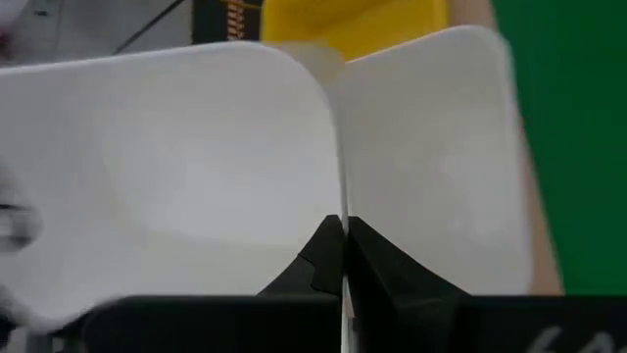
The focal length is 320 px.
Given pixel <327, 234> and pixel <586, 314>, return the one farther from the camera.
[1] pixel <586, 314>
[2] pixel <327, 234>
[2]
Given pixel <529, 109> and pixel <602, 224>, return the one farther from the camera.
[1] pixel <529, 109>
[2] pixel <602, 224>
[1]
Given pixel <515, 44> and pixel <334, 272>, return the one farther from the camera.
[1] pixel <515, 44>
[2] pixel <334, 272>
[1]
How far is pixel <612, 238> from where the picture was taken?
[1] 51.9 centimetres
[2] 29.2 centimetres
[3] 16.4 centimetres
[2]
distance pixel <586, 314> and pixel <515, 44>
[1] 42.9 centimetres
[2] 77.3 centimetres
[1]
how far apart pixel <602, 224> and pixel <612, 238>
1.5 centimetres.
